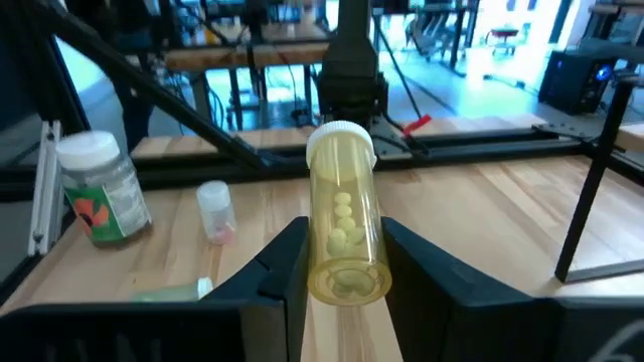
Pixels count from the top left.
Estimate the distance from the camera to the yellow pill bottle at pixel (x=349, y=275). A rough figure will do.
0.08 m
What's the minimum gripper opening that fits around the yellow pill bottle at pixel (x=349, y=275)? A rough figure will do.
0.02 m
